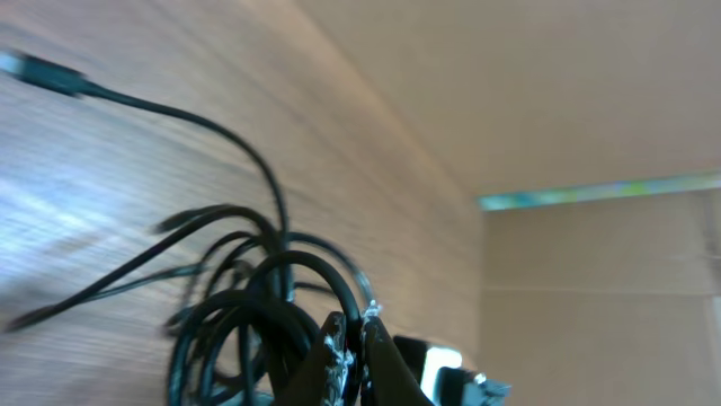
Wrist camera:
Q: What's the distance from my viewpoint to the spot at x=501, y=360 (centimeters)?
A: About 81.3 cm.
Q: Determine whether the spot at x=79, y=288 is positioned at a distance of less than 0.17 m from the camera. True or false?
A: False.
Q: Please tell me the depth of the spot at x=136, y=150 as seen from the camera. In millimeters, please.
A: About 324 mm.
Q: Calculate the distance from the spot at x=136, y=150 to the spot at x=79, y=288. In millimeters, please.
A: About 122 mm.
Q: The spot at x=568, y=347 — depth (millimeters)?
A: About 747 mm.
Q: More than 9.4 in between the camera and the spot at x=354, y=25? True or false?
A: True.
